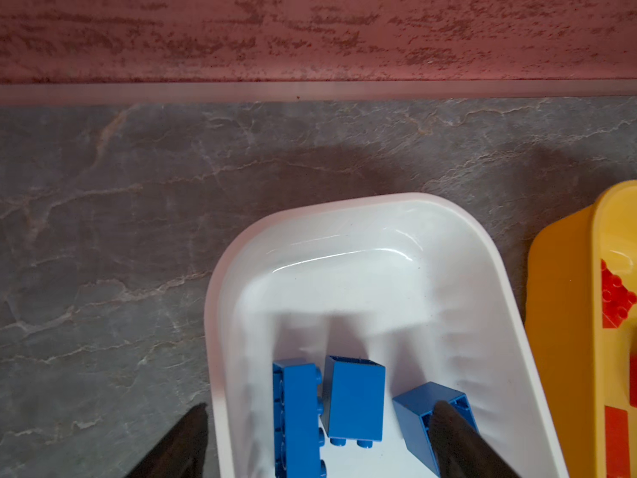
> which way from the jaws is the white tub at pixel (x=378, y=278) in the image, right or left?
Right.
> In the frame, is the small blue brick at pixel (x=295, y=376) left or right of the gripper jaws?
Left.
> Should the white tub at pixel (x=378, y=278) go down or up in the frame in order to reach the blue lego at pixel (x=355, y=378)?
Down.
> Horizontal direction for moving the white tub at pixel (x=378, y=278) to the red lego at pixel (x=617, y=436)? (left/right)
Right.
